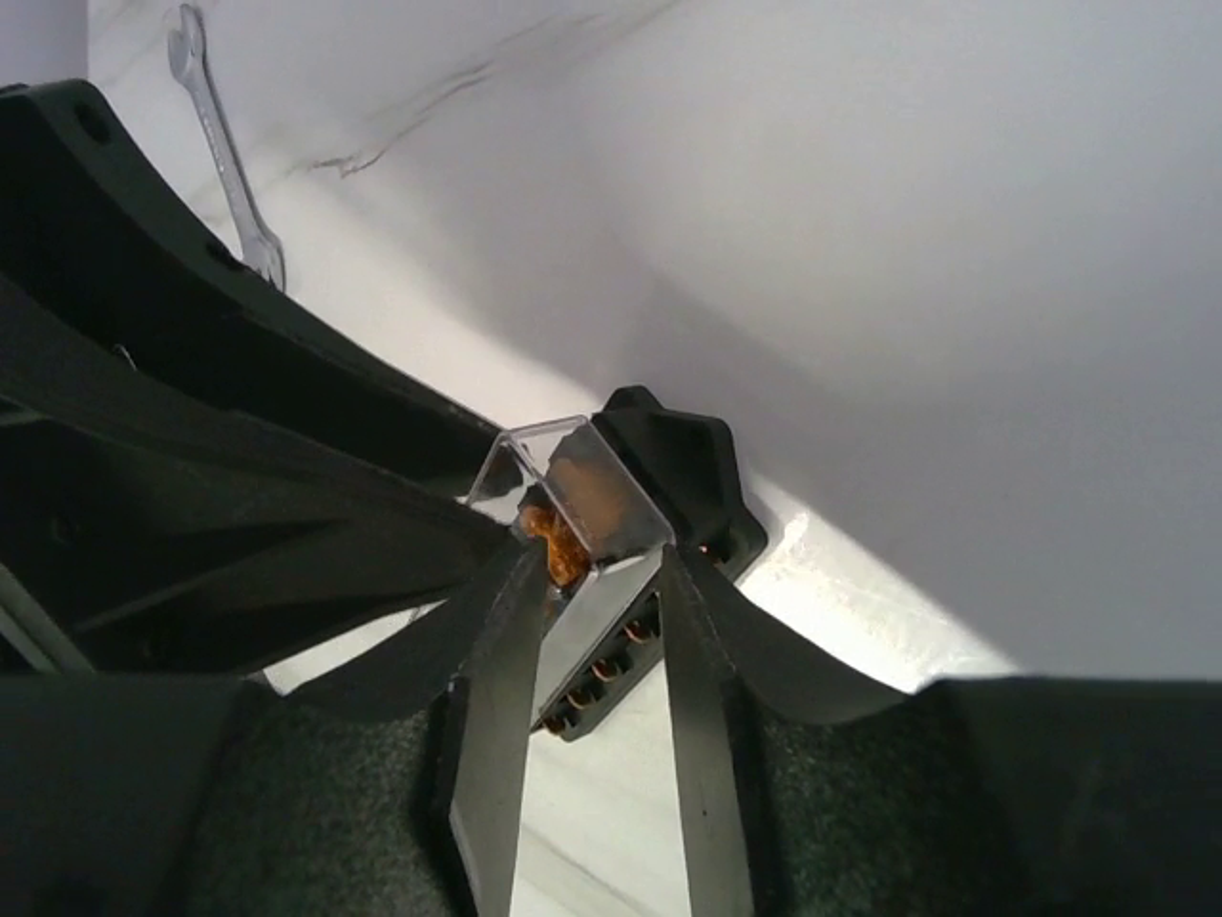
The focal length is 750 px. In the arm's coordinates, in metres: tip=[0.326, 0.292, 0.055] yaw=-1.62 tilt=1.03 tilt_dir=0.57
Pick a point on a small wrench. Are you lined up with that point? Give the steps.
Small wrench: pixel (188, 52)
Where the gripper would land if it went straight down: (616, 548)
Gap right in the image ≈ -0.315 m
Gap up in the image ≈ 0.198 m
Image right, in the arm's axes = (cos(yaw), sin(yaw)) = (cos(-1.62), sin(-1.62)) = (-0.049, -0.999)
Image up, in the arm's axes = (-sin(yaw), cos(yaw)) = (0.999, -0.049)
Move = gap right × image right + gap up × image up = -0.315 × (-0.049, -0.999) + 0.198 × (0.999, -0.049) = (0.213, 0.305) m
Goal = tip + move = (0.326, 0.292) + (0.213, 0.305) = (0.539, 0.597) m
Length of the move = √(0.213² + 0.305²) = 0.372 m
Lined up (within 0.02 m)? 0.372 ≥ 0.02, so no
